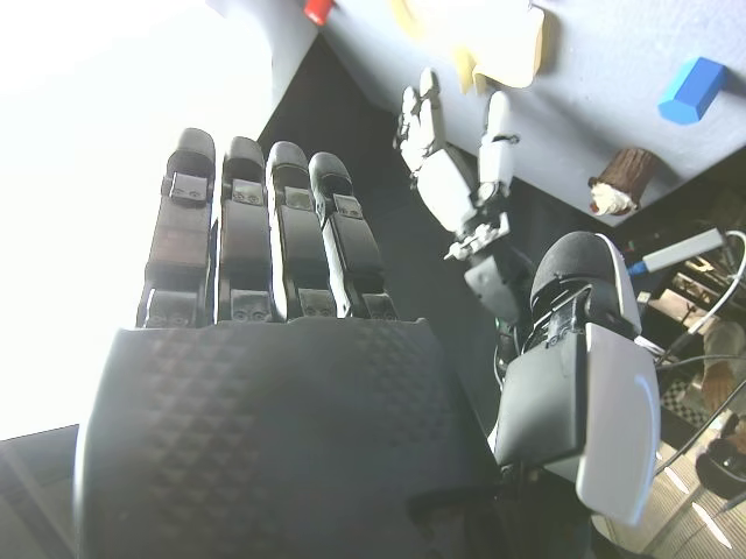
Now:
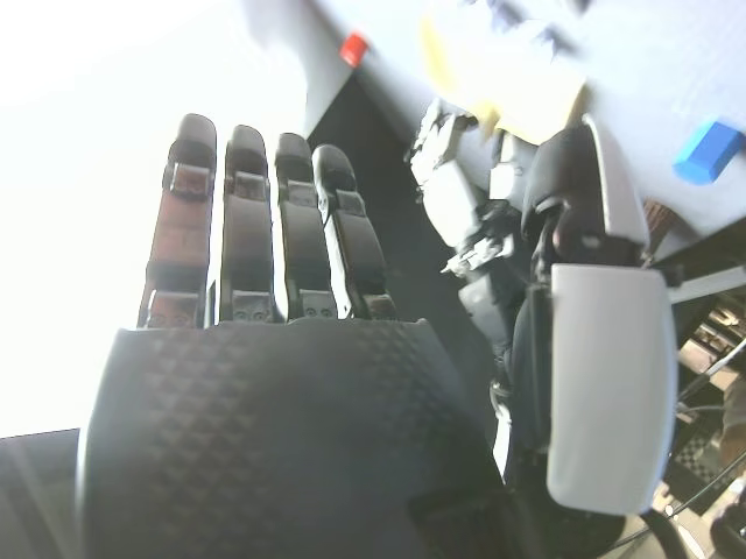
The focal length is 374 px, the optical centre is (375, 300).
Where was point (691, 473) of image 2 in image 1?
[674, 415]
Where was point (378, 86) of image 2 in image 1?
[346, 45]
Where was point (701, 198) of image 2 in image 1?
[684, 139]
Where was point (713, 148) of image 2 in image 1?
[699, 85]
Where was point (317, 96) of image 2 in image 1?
[284, 60]
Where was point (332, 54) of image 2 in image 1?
[297, 13]
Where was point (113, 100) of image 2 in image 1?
[65, 77]
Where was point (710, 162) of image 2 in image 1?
[695, 100]
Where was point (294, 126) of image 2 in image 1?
[263, 95]
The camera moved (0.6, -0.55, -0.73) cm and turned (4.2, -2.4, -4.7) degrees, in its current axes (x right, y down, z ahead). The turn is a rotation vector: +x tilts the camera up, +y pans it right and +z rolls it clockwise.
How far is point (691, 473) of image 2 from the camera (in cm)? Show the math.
Match in image 1: (674, 415)
Lens distortion: too large to triangulate
Depth by eye ≈ 210.4 cm
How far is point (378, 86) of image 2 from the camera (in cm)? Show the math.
Match in image 1: (346, 45)
Lens distortion: small
Corrected for the turn = (346, 45) rotated by (-4.2, 2.4, 4.7) degrees = (382, 83)
Disparity in x = 382 - 378 = 4 px, too small to triangulate
Depth by eye ≈ 63.8 cm
